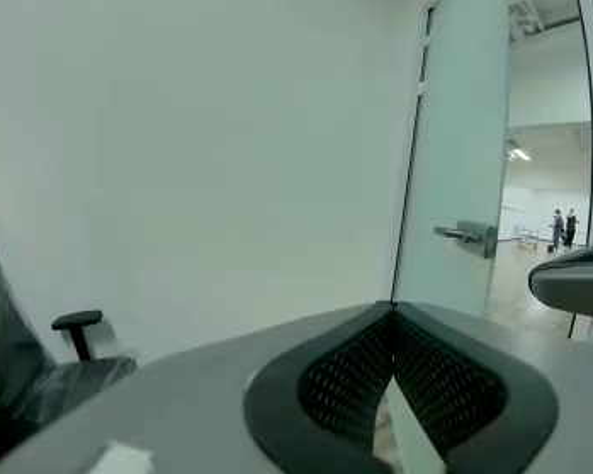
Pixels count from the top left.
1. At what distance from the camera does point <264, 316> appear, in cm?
about 124.6 centimetres
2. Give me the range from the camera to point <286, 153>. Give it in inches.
about 44.3 inches
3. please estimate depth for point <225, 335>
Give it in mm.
about 1182 millimetres
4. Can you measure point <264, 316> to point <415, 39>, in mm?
about 1693 millimetres
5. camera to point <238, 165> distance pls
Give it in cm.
about 105.8 centimetres
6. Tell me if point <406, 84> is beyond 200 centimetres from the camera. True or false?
false
